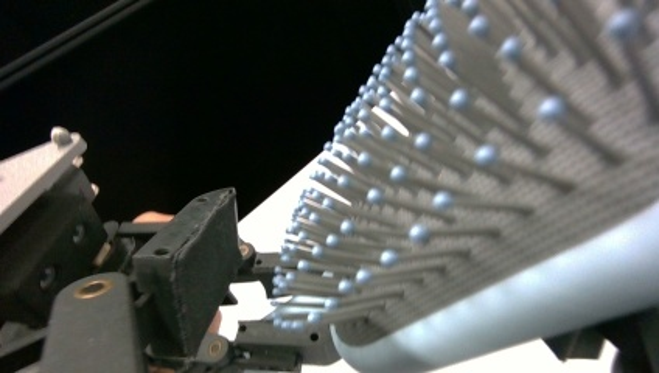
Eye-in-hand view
[request] Next: the point at (184, 87) or the point at (58, 160), which is closer to the camera?
[reply] The point at (58, 160), it seems.
[request] The point at (157, 111) or the point at (327, 114): which one is farther away from the camera?
[reply] The point at (327, 114) is further.
[request] Estimate the camera's range to the point at (294, 339). Give it in cm.
[reply] 11.8 cm or so.
[request] What distance is the point at (139, 118) from the camera at? Give it in cm.
[reply] Depth: 100.6 cm.
[request] Give me the range from the camera to the point at (226, 89). Give it in cm.
[reply] I'd say 113.7 cm.
